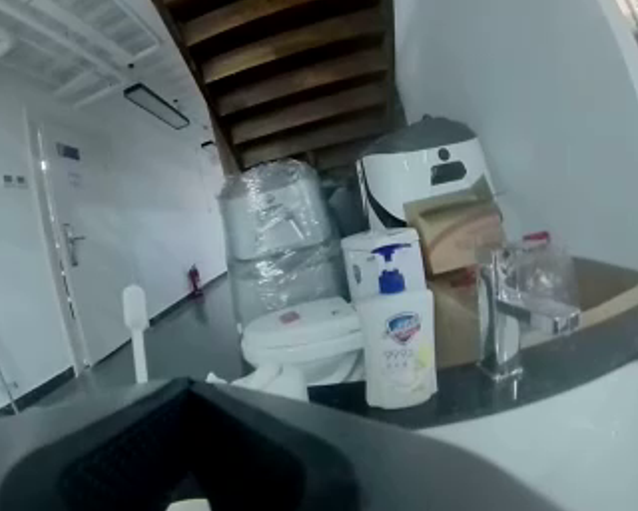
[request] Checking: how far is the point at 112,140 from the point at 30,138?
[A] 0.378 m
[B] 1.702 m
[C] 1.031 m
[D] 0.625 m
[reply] C
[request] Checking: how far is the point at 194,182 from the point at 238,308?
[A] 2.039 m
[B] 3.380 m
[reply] B
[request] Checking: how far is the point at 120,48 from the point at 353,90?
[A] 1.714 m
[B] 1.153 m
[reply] A
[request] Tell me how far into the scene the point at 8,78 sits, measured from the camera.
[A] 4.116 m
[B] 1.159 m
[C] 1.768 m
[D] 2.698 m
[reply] B
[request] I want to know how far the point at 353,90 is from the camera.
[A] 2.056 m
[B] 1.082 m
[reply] A
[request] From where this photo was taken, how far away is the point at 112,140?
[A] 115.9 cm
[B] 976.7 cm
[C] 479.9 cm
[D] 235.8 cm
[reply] D
